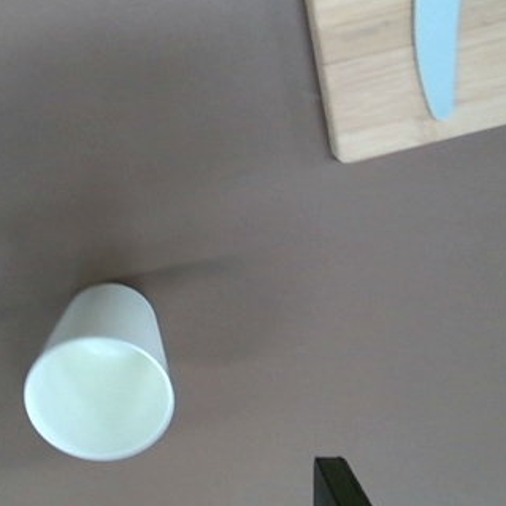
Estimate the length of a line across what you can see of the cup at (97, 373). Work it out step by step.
Real span ≈ 7.6 cm
Opposite edges: (23, 391), (166, 358)
Span in pixels = √((166 - 23)² + (391 - 358)²) = 147 px
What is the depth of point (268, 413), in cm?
41.8
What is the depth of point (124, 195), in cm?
35.7
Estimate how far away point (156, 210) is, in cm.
36.1
